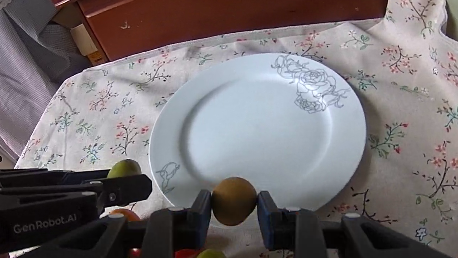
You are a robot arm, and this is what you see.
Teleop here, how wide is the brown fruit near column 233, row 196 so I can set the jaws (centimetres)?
2.5
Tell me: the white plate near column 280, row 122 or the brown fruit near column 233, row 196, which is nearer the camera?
brown fruit
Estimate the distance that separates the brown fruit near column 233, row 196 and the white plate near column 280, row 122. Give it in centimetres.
13.7
